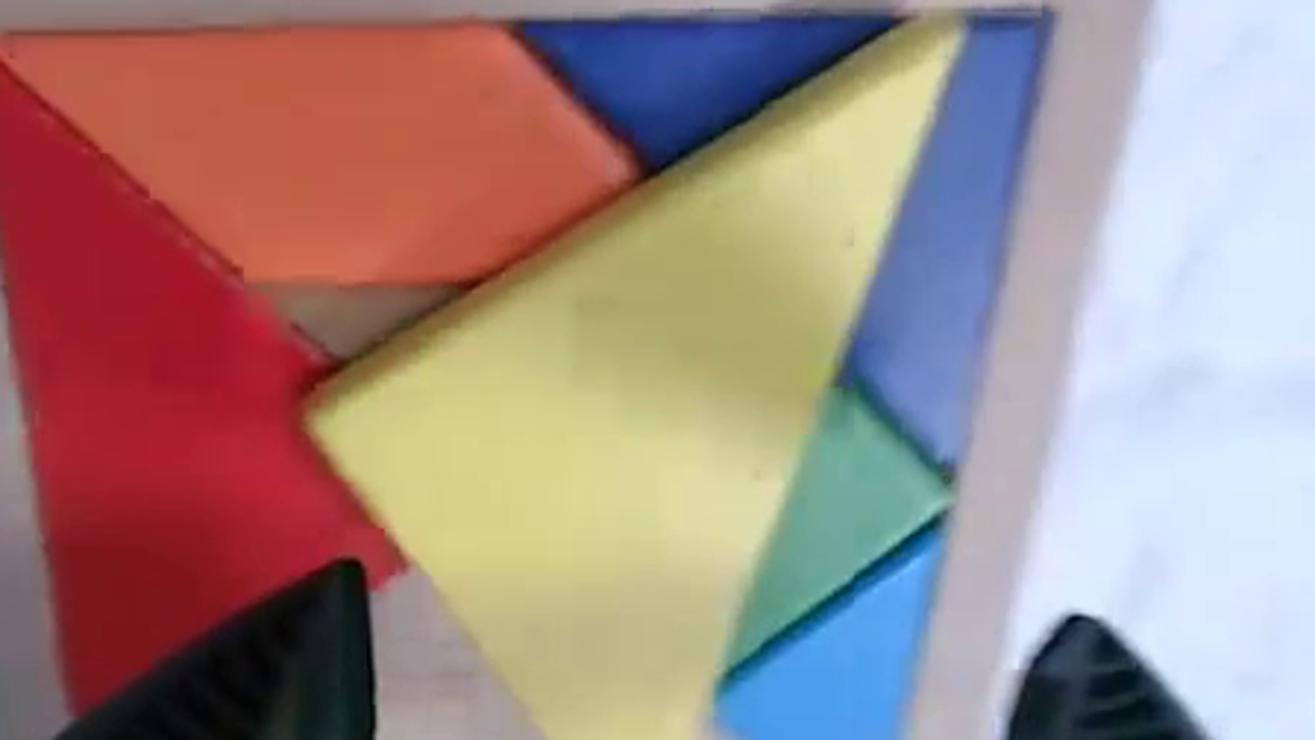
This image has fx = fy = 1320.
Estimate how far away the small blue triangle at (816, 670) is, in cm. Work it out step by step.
Actual size ≈ 1.9 cm
Edges: (759, 658), (911, 690)
Size in the image = sqrt((911 - 759)^2 + (690 - 658)^2) = 155 px
Distance = focal length * actual size / size in the image = 1320 * 1.9 / 155 = 16.2 cm
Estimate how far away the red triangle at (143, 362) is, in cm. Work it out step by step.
Actual size ≈ 2.9 cm
Edges: (23, 381), (298, 338)
Size in the image = sqrt((298 - 23)^2 + (381 - 338)^2) = 278 px
Distance = focal length * actual size / size in the image = 1320 * 2.9 / 278 = 13.8 cm
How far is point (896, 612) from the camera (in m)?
0.145
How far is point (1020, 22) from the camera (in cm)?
11.4
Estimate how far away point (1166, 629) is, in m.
0.158
